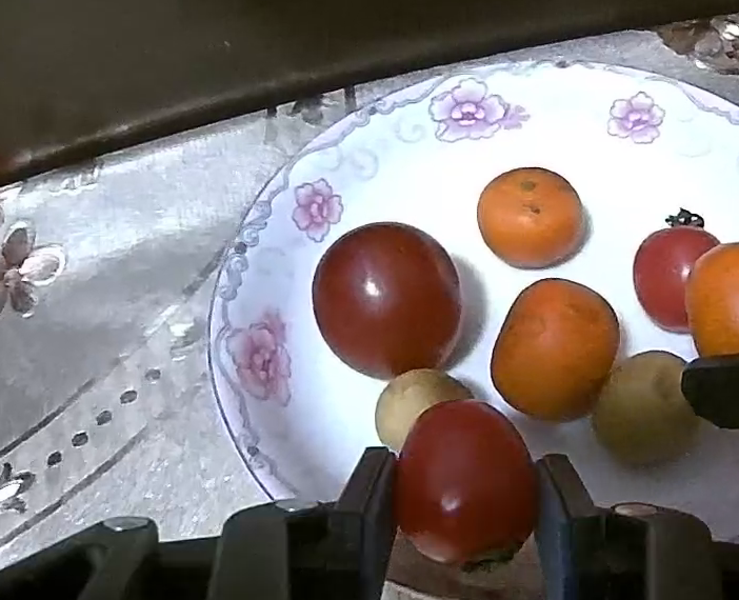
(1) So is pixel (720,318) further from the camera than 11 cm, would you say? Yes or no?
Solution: yes
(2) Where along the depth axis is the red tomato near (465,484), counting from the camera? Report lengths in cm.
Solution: I'd say 14.5 cm.
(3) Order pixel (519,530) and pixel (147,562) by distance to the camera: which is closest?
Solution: Pixel (147,562), it seems.
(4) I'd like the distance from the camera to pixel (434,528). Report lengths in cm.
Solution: I'd estimate 14.5 cm.
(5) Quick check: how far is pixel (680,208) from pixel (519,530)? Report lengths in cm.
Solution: About 13.5 cm.
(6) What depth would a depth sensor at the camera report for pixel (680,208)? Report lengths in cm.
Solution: The depth is 23.4 cm.
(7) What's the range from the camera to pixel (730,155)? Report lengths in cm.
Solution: 22.5 cm, roughly.
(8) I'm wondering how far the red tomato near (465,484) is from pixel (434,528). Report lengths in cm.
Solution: Around 1.1 cm.
